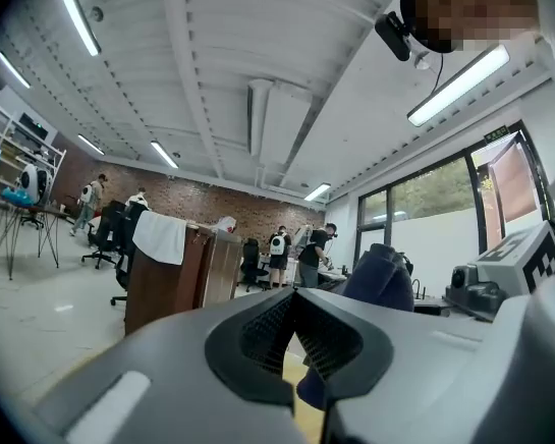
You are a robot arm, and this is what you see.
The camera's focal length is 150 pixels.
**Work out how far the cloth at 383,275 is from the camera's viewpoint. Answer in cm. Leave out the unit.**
9.2

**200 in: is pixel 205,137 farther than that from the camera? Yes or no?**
No.

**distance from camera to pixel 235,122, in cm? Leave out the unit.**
226.6

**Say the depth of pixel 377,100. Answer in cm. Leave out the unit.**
129.4

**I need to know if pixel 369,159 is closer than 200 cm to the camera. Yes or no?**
No.

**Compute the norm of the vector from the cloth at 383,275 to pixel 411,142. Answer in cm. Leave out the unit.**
284.5

